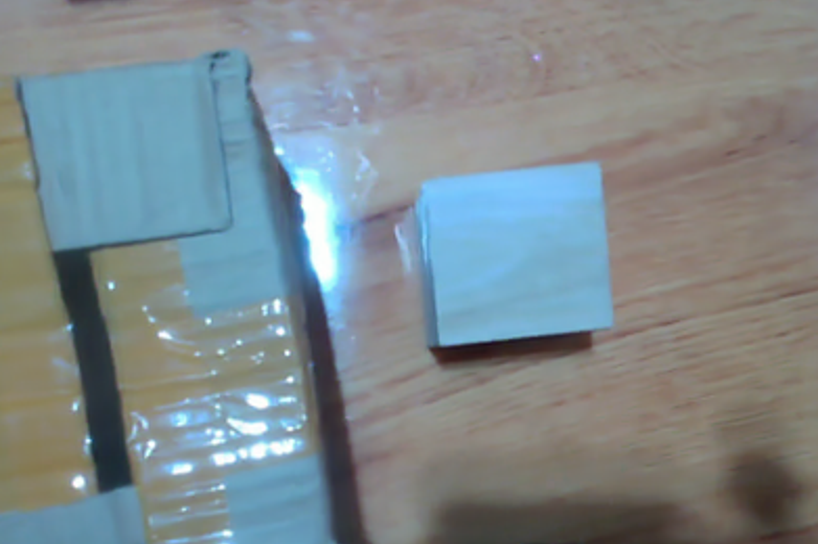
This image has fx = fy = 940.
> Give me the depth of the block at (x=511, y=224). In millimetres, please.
319
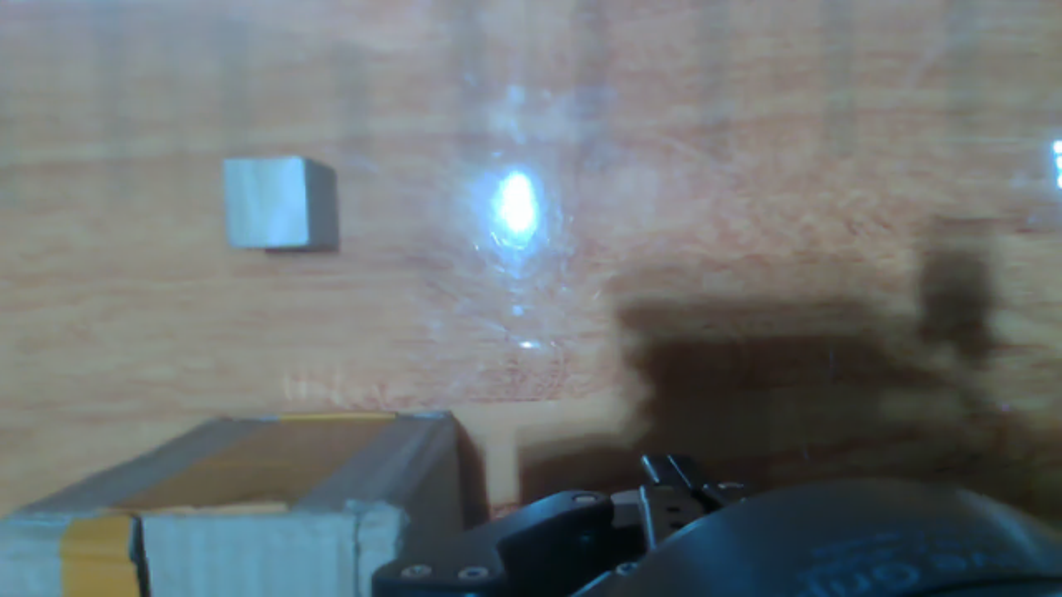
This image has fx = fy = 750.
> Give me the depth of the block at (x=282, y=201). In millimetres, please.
258
